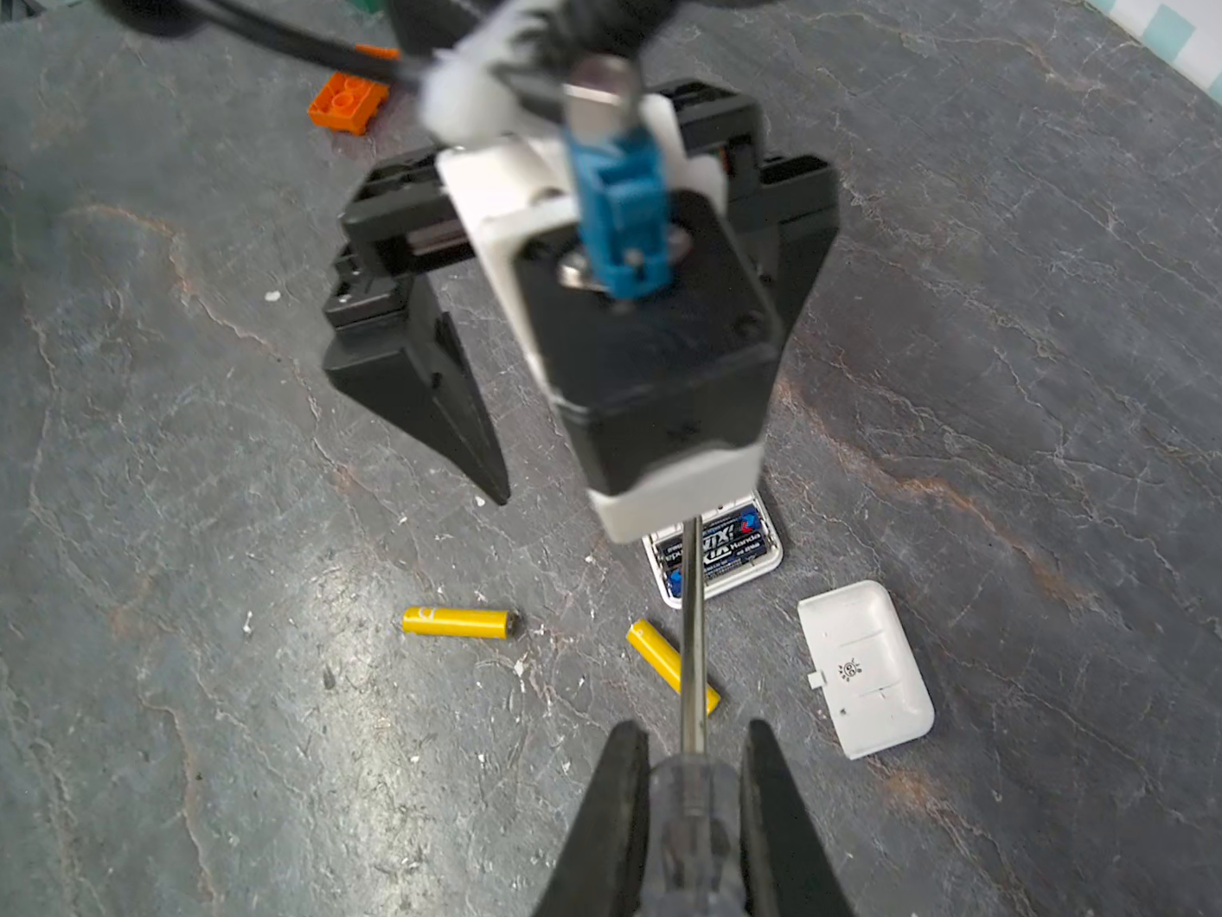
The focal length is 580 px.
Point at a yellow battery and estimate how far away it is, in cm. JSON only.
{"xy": [423, 618], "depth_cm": 23.5}
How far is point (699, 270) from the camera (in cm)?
9.6
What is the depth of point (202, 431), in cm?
28.5
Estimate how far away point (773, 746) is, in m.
0.081
